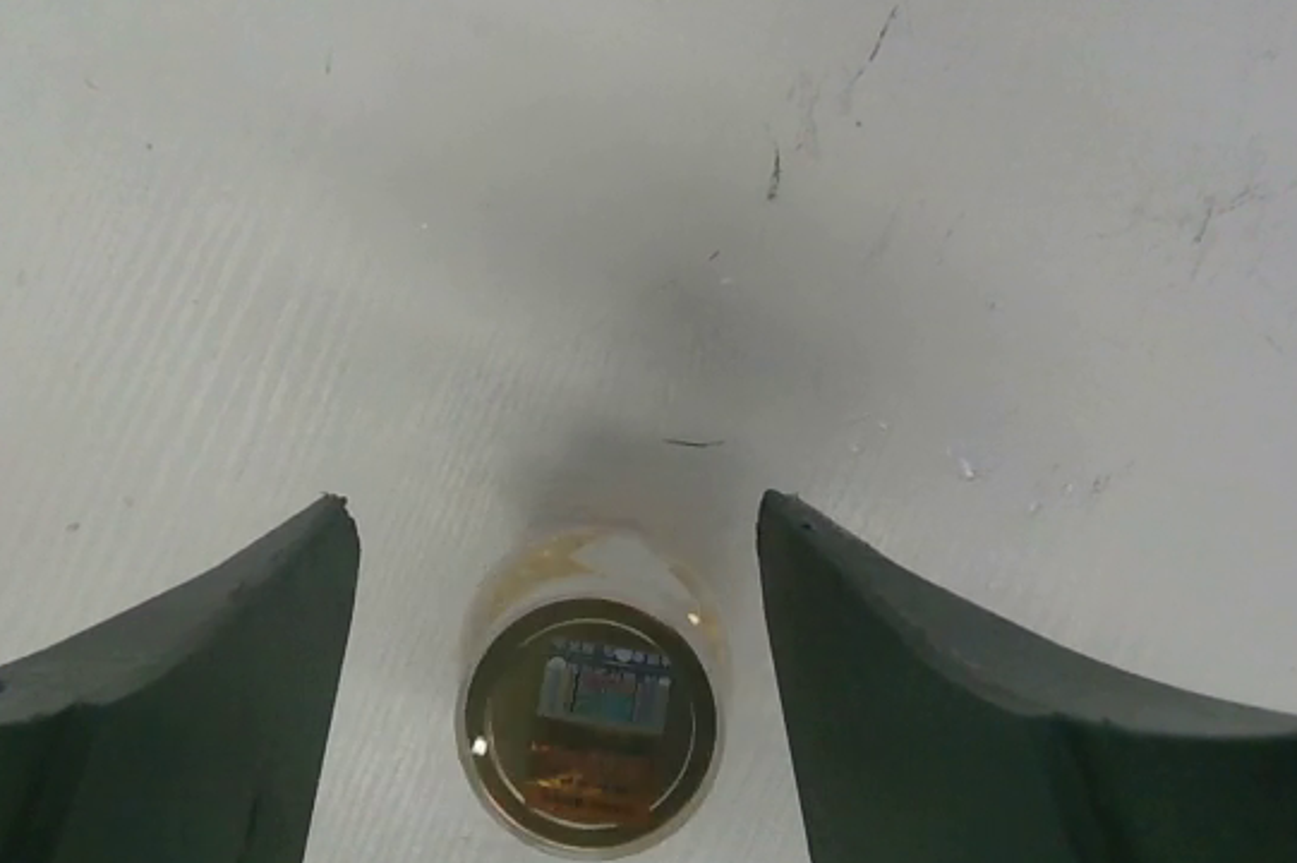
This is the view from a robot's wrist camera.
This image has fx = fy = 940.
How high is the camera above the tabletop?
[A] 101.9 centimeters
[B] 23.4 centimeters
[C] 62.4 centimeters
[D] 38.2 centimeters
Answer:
[B]
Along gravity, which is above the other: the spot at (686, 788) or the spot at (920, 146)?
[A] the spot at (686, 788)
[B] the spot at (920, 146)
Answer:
[A]
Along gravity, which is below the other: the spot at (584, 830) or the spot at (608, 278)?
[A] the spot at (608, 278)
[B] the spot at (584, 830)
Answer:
[A]
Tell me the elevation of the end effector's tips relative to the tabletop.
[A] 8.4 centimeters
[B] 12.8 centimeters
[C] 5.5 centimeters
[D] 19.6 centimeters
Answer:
[A]
